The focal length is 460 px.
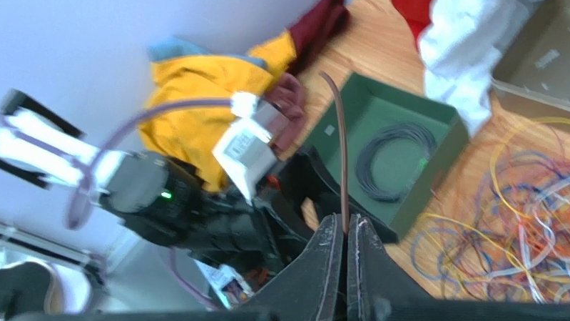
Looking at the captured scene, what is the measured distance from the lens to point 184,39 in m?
0.827

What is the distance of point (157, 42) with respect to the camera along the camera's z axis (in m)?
0.807

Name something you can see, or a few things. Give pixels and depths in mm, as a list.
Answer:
- coil (397, 146): 656 mm
- green tray (365, 114): 721 mm

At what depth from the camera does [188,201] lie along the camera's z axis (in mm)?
406

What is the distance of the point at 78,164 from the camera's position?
1.742 feet

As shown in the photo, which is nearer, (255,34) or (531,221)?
(531,221)

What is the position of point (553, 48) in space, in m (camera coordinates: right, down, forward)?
(0.361, -0.152, 0.580)

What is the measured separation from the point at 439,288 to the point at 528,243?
114mm

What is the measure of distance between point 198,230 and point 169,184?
2.41 inches

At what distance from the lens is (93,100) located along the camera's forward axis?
79.9 centimetres

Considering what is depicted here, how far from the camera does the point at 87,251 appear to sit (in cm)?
90.6

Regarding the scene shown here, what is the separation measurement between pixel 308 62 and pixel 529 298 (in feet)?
1.810

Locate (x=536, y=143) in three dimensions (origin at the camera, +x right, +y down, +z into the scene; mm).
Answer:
(311, -22, 535)

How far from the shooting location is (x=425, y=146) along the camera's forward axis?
0.617 m

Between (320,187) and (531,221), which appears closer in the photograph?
(320,187)

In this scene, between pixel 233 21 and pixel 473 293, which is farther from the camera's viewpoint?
pixel 233 21

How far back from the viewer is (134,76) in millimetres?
814

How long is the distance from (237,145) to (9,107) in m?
0.349
